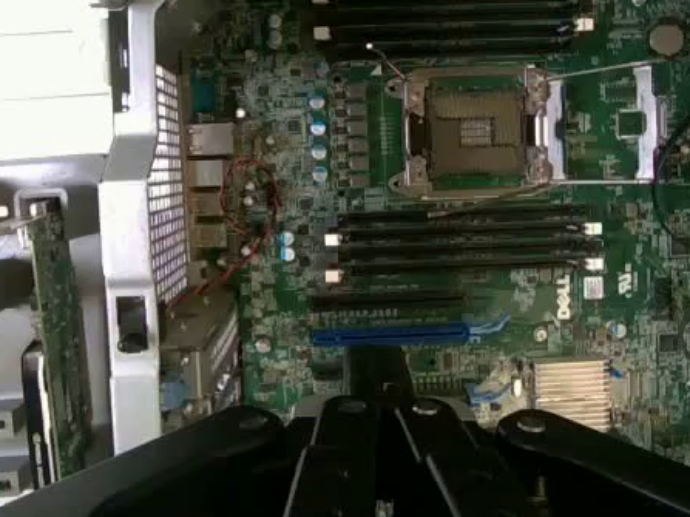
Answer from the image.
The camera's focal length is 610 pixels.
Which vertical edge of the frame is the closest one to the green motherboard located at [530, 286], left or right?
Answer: Right
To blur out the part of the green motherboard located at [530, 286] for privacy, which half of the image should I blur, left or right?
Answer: Right
